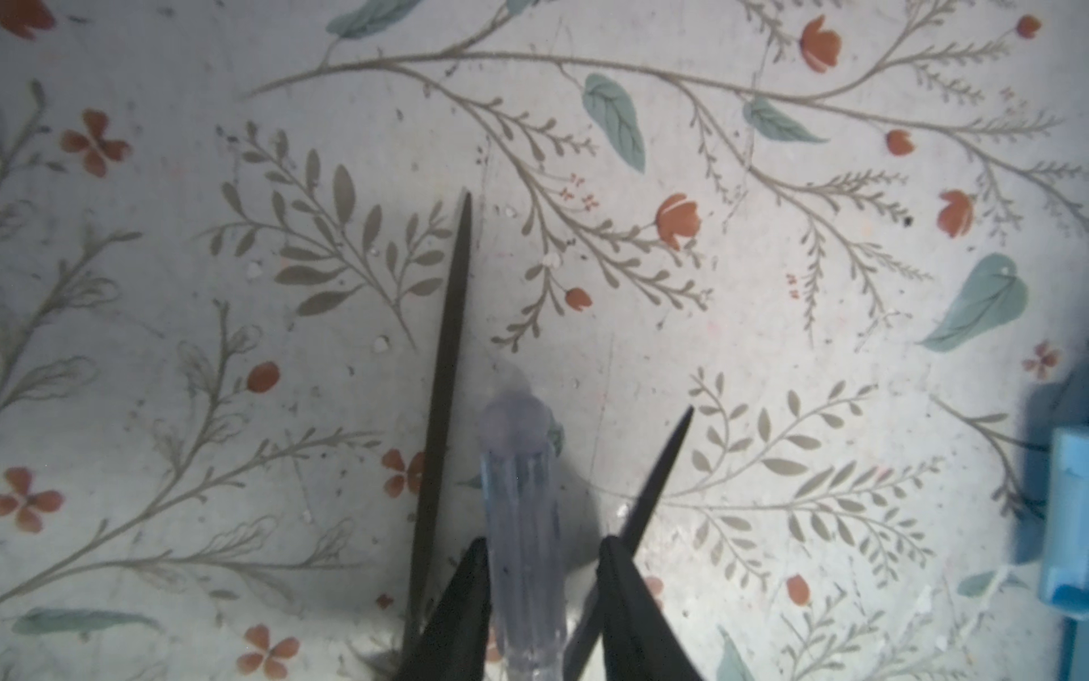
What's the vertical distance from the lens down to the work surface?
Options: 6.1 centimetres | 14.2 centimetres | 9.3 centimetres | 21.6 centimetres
9.3 centimetres

